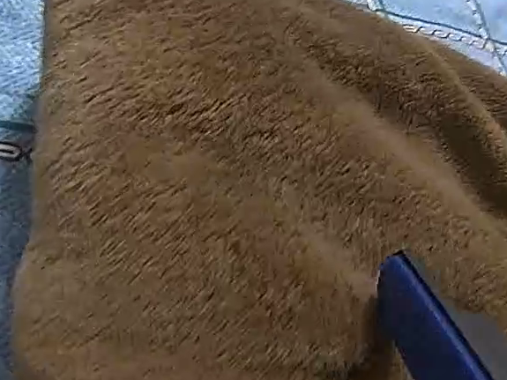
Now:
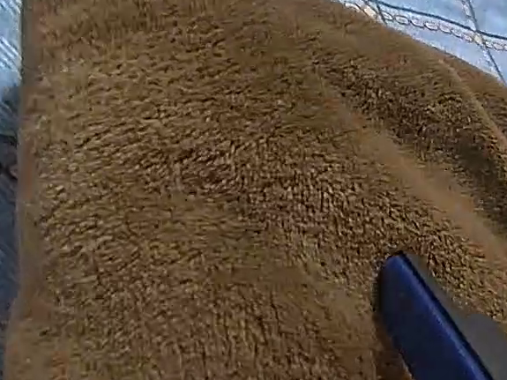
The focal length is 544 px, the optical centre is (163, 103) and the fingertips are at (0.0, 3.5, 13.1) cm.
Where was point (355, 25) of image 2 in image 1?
[343, 12]
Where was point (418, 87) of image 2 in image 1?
[398, 66]
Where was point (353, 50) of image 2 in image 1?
[333, 31]
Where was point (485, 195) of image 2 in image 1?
[472, 173]
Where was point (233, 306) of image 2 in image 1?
[211, 234]
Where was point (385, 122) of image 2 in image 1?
[365, 95]
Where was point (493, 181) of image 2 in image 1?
[480, 160]
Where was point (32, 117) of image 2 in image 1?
[48, 85]
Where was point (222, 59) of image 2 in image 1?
[211, 33]
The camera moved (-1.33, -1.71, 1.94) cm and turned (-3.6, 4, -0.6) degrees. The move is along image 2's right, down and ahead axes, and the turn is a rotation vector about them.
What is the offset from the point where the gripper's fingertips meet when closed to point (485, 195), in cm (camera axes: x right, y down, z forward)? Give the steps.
Match in image 1: (472, 173)
Lens distortion: too large to triangulate
Depth ≈ 14.2 cm
Right of the camera ≈ 9.7 cm
Down from the camera ≈ 2.8 cm
From the fingertips = (right, down, depth) − fingertips = (9.7, 2.8, 14.2) − (0.0, 3.5, 13.1) = (9.7, -0.7, 1.1) cm
Between the fingers? no
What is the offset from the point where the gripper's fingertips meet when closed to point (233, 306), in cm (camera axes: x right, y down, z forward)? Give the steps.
Match in image 1: (211, 234)
Lens distortion: large, but it mostly cancels out here
Corrected for the turn = (211, 234) rotated by (3.6, -4, 0.6) degrees = (171, 198)
Disparity in y = 198 − 306 = -108 px
Pixels from centre = 198 − 103 = 95 px
Depth = (focal length × move down − pixels from centre × move ahead) / disparity = (544 × (-1.71) − 95 × 1.94) / (-108) = (-930.24 − 184.3) / (-108) = -1114.54 / (-108) = 10.3 cm
Right of the camera ≈ 1.4 cm
Down from the camera ≈ 4.1 cm
From the fingertips = (right, down, depth) − fingertips = (1.4, 4.1, 10.3) − (0.0, 3.5, 13.1) = (1.4, 0.6, -2.8) cm
Between the fingers? maybe
